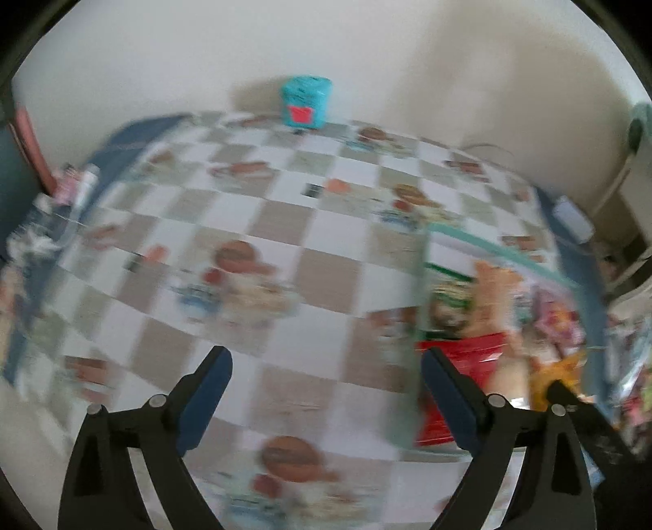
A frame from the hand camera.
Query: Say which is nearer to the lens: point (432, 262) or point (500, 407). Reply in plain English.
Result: Point (500, 407), by the look of it.
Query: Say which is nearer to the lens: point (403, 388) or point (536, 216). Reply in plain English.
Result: Point (403, 388), by the look of it.
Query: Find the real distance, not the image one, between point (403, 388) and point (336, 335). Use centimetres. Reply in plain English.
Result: Approximately 7.8 cm.
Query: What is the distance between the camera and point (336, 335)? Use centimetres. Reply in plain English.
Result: Around 21.9 cm.
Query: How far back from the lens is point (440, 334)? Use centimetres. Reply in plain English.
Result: Roughly 20.7 cm.
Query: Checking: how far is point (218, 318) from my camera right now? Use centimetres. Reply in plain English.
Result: Depth: 21.8 cm.
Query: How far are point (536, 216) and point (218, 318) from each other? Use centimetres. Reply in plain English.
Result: About 54.8 cm, straight-line.
